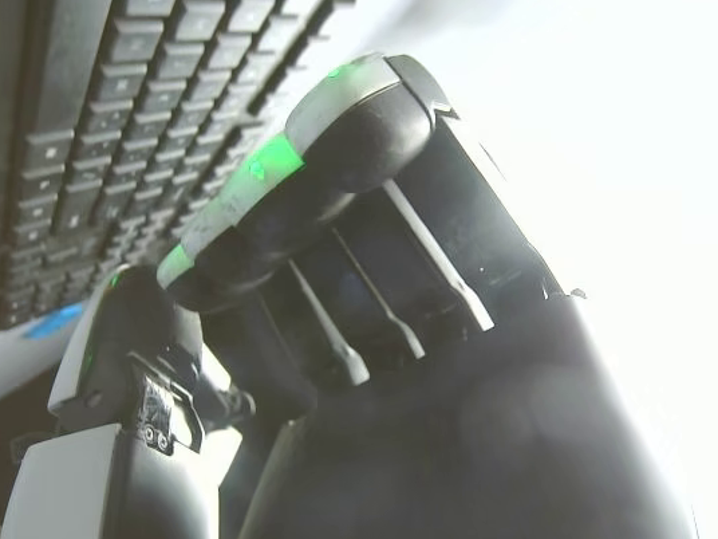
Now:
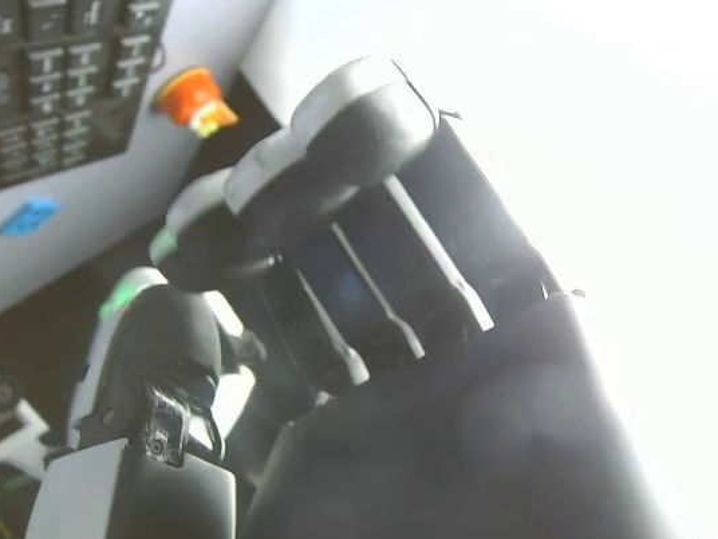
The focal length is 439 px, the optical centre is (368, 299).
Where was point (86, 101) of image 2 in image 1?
[146, 244]
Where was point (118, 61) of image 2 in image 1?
[181, 216]
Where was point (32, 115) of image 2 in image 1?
[103, 259]
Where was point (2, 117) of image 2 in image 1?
[80, 263]
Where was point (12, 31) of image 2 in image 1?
[116, 213]
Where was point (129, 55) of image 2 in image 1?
[190, 213]
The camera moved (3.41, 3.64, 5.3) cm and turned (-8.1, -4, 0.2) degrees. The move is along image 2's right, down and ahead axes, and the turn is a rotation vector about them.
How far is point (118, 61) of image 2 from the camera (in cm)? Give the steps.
Same point in image 1: (181, 216)
Lens distortion: small
Corrected for the turn = (181, 216) rotated by (8.1, 4, -0.2) degrees = (210, 153)
Shift in x = 210 - 118 = 92 px
Pixels from centre = 210 - 368 = -158 px
Depth = (focal length * move right - pixels from centre * move ahead) / shift = (439 * 3.41 - (-158) * 5.3) / 92 = (1496.99 - (-837.4)) / 92 = 2334.39 / 92 = 25.4 cm
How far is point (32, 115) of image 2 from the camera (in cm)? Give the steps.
Same point in image 1: (103, 259)
Lens distortion: small
Corrected for the turn = (103, 259) rotated by (8.1, 4, -0.2) degrees = (138, 199)
Shift in x = 138 - 32 = 106 px
Pixels from centre = 138 - 368 = -230 px
Depth = (focal length * move right - pixels from centre * move ahead) / shift = (439 * 3.41 - (-230) * 5.3) / 106 = (1496.99 - (-1219)) / 106 = 2715.99 / 106 = 25.6 cm
